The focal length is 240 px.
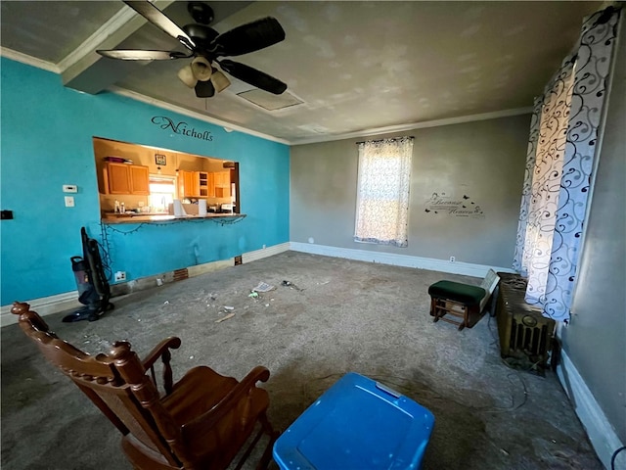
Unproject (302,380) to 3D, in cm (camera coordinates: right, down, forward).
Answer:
(-7, 103, 173)

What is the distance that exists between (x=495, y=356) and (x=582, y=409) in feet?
1.96

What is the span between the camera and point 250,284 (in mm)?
3635

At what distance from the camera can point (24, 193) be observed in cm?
244

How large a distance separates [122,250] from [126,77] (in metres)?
2.06

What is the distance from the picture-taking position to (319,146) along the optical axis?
5438 mm

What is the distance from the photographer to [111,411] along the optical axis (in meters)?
0.88

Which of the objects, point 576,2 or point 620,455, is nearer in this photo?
point 620,455

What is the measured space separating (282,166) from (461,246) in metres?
3.98

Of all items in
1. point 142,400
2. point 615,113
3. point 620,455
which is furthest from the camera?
point 615,113

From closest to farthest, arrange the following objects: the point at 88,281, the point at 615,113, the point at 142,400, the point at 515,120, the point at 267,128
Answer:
the point at 142,400 < the point at 615,113 < the point at 88,281 < the point at 515,120 < the point at 267,128

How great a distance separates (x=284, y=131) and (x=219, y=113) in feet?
4.49

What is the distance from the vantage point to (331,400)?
3.36 ft

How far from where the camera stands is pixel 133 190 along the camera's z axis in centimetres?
524

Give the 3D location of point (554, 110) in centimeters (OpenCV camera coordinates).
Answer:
(211, -109, 213)

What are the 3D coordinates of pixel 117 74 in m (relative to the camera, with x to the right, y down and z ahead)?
(-1.89, -1.55, 2.37)

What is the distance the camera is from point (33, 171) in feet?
8.12

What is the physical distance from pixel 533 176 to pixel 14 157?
208 inches

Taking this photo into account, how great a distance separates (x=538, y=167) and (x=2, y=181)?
5.19 meters

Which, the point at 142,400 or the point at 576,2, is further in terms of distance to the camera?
the point at 576,2

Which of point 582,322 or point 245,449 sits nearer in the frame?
point 245,449

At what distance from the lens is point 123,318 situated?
256 cm

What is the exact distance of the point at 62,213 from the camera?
2695mm
